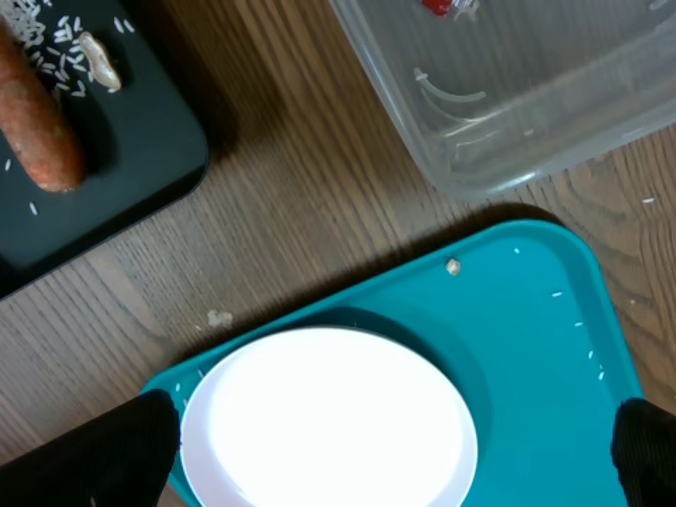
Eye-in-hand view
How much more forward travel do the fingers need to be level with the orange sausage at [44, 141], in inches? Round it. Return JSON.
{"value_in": 6}
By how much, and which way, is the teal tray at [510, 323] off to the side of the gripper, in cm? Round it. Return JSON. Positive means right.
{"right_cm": 7}
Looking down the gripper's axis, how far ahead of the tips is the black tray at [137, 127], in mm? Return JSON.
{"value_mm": 173}
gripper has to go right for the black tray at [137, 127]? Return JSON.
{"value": false}
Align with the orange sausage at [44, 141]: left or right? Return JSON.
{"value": "left"}
